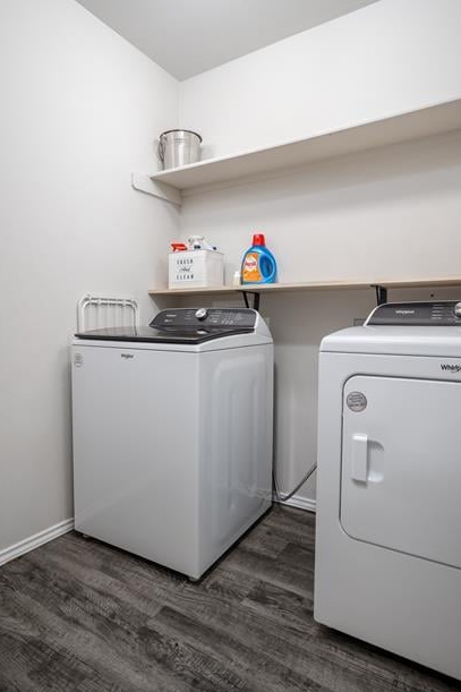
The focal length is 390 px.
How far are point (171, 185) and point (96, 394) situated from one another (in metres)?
1.40

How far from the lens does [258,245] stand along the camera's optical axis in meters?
2.06

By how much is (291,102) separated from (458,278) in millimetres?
1306

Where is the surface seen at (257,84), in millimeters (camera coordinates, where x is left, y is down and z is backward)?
(-149, -1447, -2152)

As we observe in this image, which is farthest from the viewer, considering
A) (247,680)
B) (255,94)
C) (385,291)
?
(255,94)

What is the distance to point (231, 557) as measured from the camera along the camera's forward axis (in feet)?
5.42

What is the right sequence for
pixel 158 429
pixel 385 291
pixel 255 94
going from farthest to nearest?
pixel 255 94
pixel 385 291
pixel 158 429

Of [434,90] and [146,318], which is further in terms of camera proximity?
[146,318]

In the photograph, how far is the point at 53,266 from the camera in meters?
1.73

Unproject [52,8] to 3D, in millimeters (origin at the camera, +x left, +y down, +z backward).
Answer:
(782, -1482, -1685)

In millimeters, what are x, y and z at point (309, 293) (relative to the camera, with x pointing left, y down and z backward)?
(-411, -271, -2039)

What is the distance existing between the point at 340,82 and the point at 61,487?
2370mm

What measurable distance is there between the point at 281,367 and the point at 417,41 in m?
1.62

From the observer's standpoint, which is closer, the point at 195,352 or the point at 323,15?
the point at 195,352

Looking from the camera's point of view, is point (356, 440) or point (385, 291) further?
point (385, 291)

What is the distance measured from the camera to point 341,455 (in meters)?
1.18

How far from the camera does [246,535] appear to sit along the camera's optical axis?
1.83 meters

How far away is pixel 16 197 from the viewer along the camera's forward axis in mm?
1565

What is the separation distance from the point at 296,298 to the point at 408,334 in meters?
0.99

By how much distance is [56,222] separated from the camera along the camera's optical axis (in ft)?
5.66

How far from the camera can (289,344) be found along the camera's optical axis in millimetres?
2106

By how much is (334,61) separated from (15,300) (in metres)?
1.89

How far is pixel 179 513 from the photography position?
1.46m
